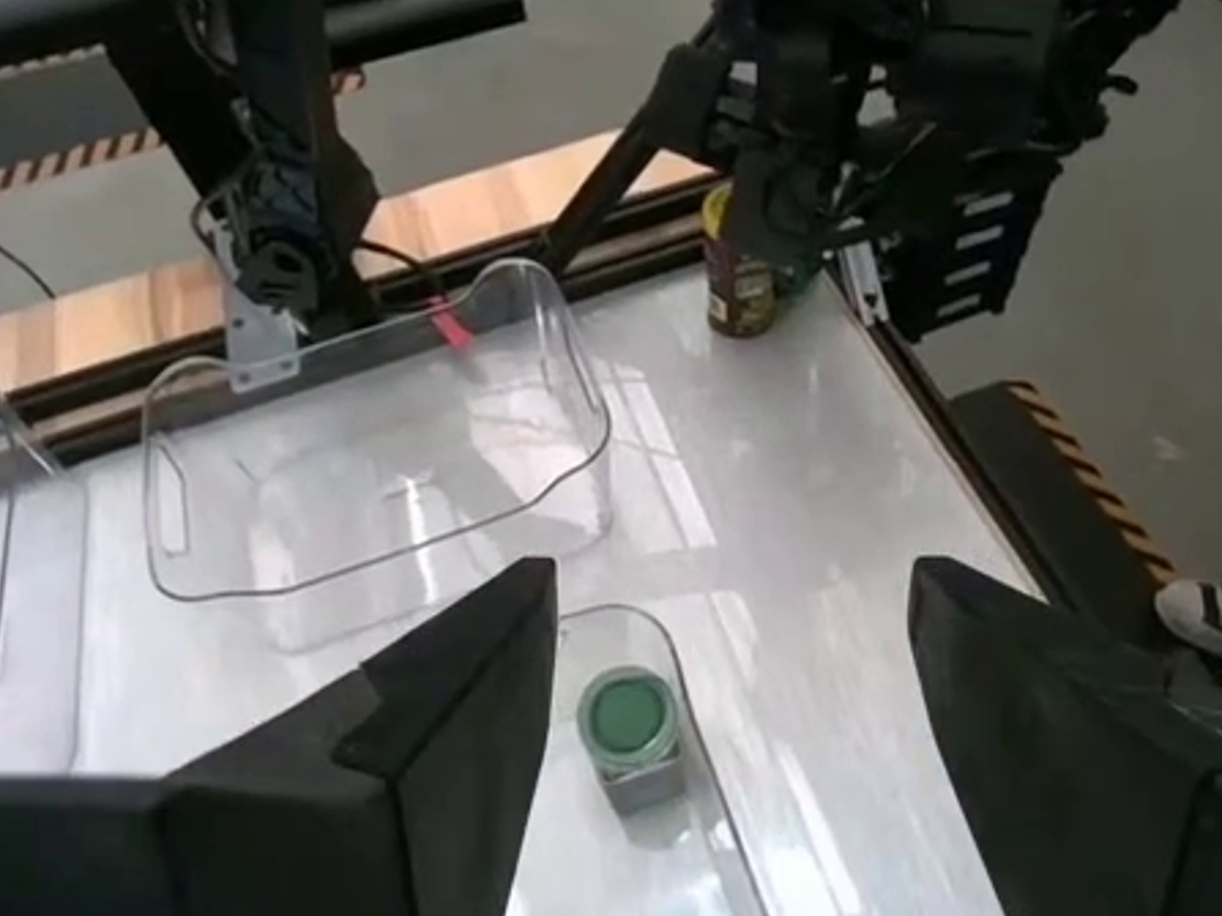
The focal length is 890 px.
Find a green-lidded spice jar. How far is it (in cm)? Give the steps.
Position in the image: (627, 715)
Edges: (588, 751), (679, 721)
Span in pixels = sqrt((679 - 588)**2 + (751 - 721)**2) = 96 px
Real span ~ 4.2 cm
Distance from the camera = focal length * real span / span in pixels = 890 * 4.2 / 96 = 38.9 cm
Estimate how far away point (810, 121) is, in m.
0.45
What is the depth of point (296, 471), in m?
0.61
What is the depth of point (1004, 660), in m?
0.08
